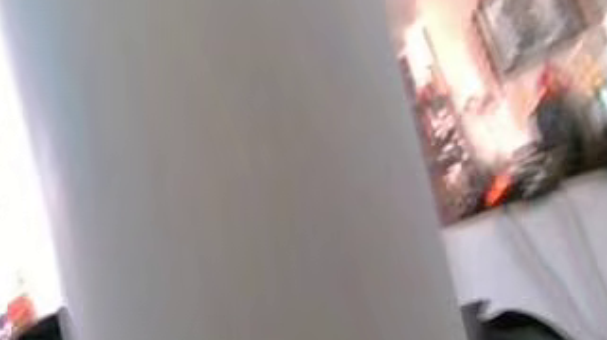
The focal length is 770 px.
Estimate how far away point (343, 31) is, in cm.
6.4
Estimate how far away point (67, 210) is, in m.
0.066
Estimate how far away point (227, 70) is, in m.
0.063
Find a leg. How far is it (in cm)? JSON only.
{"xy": [242, 288], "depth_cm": 6.3}
